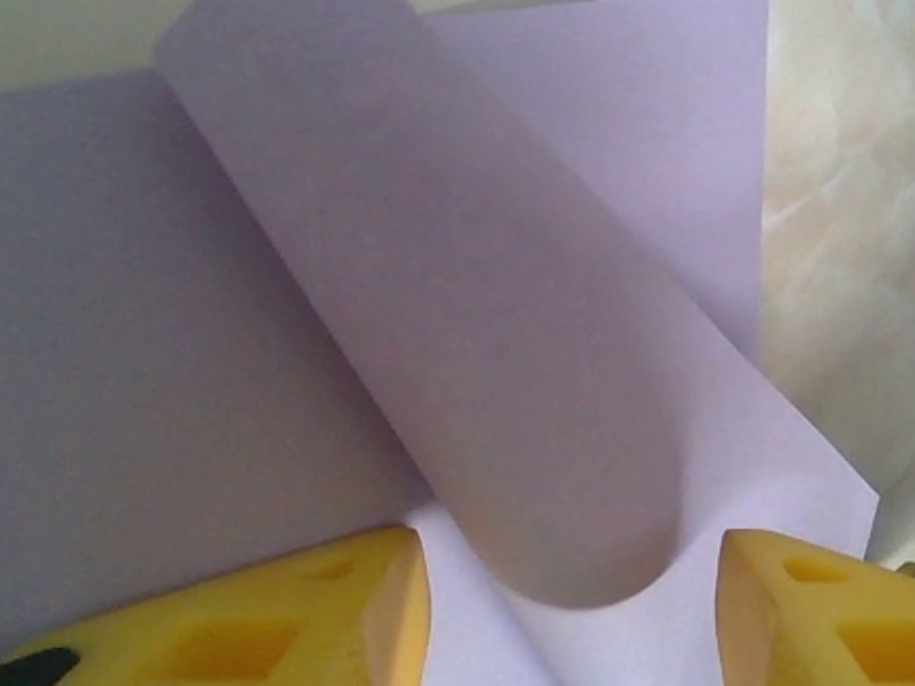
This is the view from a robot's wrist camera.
Question: Find the left/right offset of the paper sheet at x=589, y=427 relative to the tips of the gripper. (in centimetres)
Answer: 0.3 right

Question: Say the depth of the paper sheet at x=589, y=427. (in centimetres)
Answer: 10.4

Question: How far is the paper sheet at x=589, y=427 displaced vertically from the end effector's aim, in the end effector frame, in centimetres?
Answer: 0.8 up

